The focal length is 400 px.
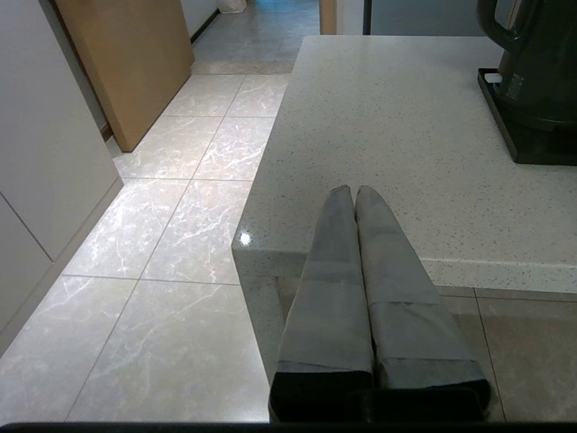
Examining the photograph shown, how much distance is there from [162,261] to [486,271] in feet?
3.953

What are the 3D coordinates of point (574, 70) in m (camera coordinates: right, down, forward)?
(0.323, -0.165, 0.420)

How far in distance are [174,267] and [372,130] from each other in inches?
39.88

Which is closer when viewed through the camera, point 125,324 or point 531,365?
point 531,365

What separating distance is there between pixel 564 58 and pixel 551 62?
0.043 ft

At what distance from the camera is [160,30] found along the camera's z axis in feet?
7.397

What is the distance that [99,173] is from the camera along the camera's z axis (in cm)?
158.6

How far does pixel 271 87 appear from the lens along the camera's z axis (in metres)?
2.496

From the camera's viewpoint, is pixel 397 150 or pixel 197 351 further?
pixel 197 351

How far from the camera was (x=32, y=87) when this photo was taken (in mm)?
1247

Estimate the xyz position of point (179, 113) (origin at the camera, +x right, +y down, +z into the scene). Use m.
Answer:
(-0.623, -0.589, 2.305)

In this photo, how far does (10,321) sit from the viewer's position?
3.789 feet

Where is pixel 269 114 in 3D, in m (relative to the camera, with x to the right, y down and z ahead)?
(-0.102, -0.564, 2.203)

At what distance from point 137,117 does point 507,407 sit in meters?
1.963

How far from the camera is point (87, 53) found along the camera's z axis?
165.0 centimetres

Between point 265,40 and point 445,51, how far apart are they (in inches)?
106.33

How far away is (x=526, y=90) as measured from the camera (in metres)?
0.465

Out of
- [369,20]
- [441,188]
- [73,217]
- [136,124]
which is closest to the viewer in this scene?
[441,188]

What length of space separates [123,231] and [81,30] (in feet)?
2.661

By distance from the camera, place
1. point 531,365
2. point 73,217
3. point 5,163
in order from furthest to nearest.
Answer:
point 73,217 → point 5,163 → point 531,365

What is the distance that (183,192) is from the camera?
169.5 cm

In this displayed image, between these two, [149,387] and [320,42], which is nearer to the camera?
[320,42]

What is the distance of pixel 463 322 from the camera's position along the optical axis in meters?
1.112
